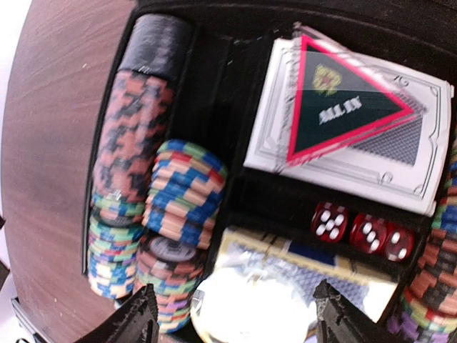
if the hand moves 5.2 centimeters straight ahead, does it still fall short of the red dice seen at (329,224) No.
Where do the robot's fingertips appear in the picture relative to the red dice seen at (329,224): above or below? Below.
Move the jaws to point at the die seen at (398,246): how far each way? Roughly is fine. Right by 8 centimeters, then up by 2 centimeters.
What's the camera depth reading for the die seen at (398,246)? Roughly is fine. 9 centimeters.
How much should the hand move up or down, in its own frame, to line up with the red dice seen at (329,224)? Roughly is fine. Up by 2 centimeters.
